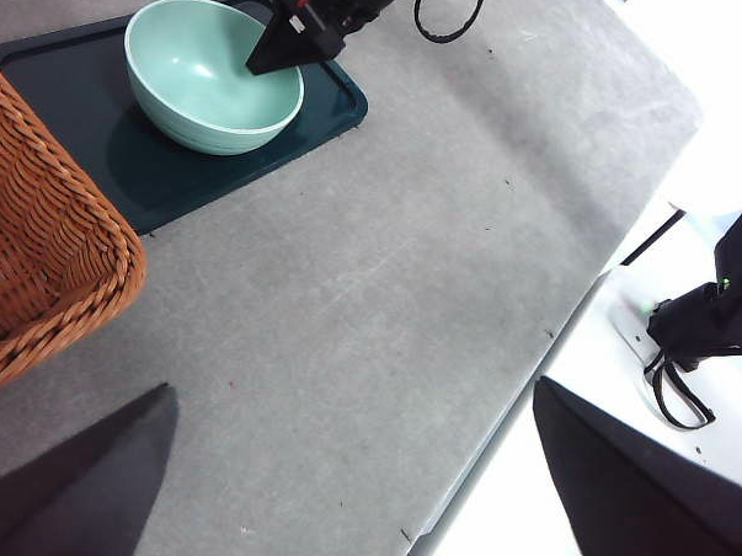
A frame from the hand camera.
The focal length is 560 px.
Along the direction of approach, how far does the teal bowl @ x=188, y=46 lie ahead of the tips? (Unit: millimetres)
344 mm
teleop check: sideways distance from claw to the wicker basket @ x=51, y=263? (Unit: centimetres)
left by 17.0 cm
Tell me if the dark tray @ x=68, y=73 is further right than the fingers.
nope
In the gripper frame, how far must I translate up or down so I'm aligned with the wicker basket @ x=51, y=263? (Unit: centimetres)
down by 3.9 cm
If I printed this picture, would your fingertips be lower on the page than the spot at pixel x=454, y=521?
nope
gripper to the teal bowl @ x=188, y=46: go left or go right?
left
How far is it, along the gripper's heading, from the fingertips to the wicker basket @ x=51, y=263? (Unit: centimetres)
18.5 cm
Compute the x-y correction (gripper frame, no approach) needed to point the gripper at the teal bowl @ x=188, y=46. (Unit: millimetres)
left by 127 mm and up by 75 mm
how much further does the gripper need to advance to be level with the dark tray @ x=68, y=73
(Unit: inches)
12.1 in
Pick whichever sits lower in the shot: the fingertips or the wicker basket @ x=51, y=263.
the fingertips
